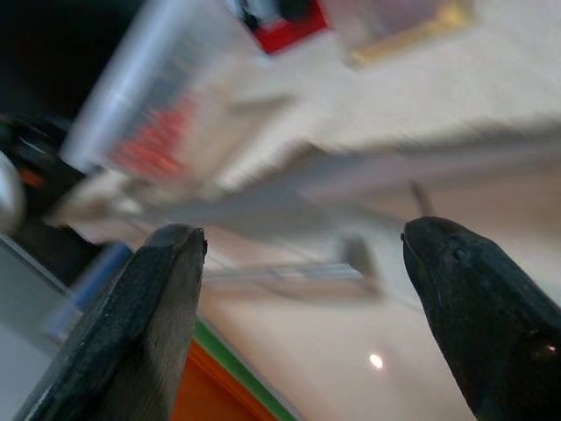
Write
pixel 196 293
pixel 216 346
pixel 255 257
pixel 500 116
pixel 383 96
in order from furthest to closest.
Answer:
1. pixel 216 346
2. pixel 255 257
3. pixel 383 96
4. pixel 500 116
5. pixel 196 293

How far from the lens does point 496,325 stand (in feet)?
0.21

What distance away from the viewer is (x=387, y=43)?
0.759 ft

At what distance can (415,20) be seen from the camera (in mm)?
220

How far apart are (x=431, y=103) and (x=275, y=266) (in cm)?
17.8

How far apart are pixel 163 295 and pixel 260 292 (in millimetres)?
289

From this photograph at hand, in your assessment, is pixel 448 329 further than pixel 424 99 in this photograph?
No

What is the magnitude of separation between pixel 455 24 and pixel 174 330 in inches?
8.62

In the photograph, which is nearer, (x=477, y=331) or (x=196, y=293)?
(x=477, y=331)

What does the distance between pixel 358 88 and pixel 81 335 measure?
0.628ft

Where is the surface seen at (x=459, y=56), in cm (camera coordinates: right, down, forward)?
(8.7, -7.1, 16.9)

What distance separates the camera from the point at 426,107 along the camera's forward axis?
154 millimetres

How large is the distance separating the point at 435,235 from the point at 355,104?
12.3 cm

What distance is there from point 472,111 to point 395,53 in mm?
98

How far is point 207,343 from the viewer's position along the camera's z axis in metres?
0.49

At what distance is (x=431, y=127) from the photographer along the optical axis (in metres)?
0.14

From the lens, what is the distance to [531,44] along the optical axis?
0.14 metres

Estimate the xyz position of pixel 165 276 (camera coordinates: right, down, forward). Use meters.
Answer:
(-0.022, 0.014, 0.068)

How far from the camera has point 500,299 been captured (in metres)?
0.06

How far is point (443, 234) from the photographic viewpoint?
8.4cm

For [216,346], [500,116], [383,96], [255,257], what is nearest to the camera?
[500,116]

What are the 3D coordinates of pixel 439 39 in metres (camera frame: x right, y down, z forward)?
(0.089, -0.092, 0.197)

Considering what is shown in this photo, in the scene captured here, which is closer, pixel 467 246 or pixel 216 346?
pixel 467 246
